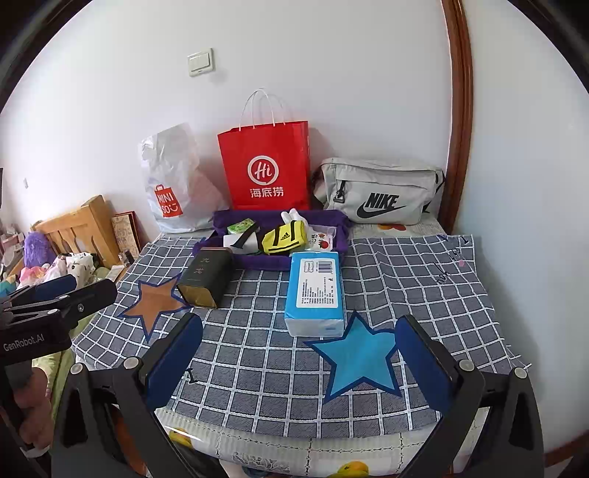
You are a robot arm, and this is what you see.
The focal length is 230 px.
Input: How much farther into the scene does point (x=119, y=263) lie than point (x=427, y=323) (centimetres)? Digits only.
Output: 51
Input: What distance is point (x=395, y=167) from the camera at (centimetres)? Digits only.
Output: 56
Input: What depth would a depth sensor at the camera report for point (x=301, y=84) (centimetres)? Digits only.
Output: 53
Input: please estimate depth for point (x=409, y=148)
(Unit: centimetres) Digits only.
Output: 62
